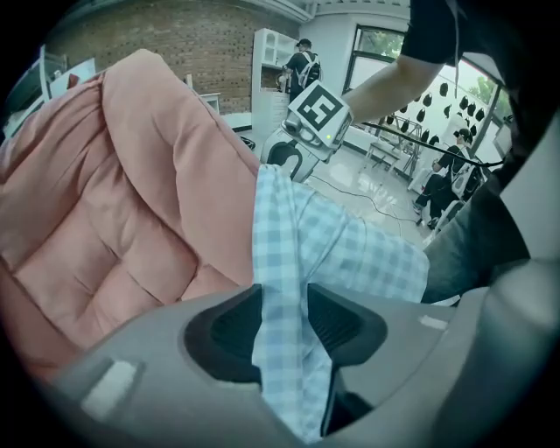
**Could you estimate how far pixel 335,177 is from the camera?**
54.3 in

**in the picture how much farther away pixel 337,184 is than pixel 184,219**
43.7 in

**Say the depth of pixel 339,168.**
60.6 in

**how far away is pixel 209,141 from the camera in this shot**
5.6 in

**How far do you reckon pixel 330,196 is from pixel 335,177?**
16.0 in

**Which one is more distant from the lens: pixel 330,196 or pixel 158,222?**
Pixel 330,196

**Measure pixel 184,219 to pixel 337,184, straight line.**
54.5 in

